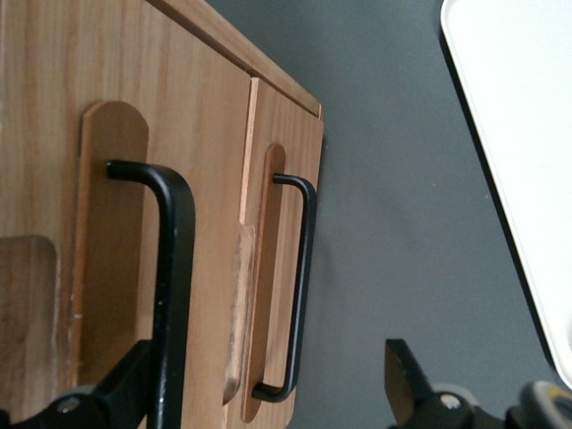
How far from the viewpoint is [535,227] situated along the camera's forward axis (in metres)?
0.32

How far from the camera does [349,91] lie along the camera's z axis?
15.01 inches

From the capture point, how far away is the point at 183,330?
13.8 centimetres

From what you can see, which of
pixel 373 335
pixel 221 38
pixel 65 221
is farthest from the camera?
pixel 373 335

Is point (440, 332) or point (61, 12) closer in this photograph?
point (61, 12)

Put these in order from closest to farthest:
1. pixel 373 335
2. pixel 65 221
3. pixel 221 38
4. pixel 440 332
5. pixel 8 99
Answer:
pixel 8 99 → pixel 65 221 → pixel 221 38 → pixel 440 332 → pixel 373 335

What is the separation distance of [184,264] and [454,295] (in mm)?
300

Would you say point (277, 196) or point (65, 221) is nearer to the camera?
point (65, 221)

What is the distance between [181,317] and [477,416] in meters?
0.10

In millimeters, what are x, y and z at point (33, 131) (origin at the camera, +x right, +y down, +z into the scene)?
(-75, -25, 114)

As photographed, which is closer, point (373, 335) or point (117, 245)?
point (117, 245)

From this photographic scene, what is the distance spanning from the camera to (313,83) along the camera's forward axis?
1.297ft

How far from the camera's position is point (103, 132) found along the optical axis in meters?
0.13

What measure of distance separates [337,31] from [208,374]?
336mm

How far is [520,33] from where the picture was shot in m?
0.32

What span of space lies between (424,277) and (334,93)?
205 mm

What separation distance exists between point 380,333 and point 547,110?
25.4cm

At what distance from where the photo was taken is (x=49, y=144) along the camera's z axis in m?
0.12

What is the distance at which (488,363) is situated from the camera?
0.35 meters

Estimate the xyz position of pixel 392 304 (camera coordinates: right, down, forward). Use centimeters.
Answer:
(10.6, 9.0, 37.7)

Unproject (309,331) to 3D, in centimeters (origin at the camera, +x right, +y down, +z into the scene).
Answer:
(2.6, 12.8, 41.4)

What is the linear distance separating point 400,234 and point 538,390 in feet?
0.91

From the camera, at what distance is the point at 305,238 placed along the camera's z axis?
0.27m
